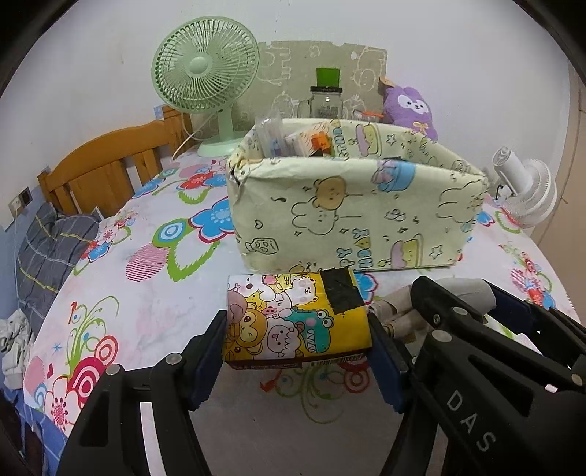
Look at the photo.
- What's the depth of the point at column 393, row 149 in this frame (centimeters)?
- 24 centimeters
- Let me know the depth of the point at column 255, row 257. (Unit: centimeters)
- 16 centimeters
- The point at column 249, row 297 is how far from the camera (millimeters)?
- 116 millimeters
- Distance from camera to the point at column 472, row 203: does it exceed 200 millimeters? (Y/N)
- N
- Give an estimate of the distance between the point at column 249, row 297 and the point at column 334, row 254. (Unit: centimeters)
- 8 centimeters
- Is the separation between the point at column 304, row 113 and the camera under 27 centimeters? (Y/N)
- N
